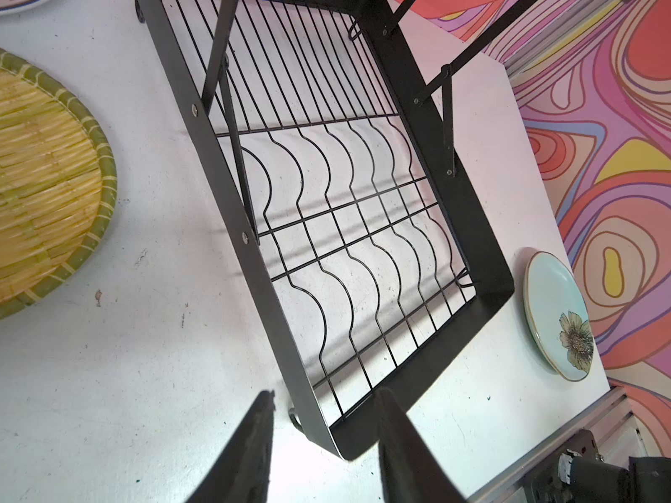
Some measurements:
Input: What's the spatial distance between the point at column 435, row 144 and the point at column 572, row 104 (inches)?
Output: 21.1 inches.
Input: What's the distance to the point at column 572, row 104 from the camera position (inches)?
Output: 25.8 inches.
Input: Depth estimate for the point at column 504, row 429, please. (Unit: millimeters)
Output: 376 millimeters.
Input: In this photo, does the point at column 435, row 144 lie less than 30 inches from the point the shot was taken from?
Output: Yes.
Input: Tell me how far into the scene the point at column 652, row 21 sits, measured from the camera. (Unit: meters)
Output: 0.551 meters.
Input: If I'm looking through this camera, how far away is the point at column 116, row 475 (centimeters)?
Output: 17.4 centimeters.
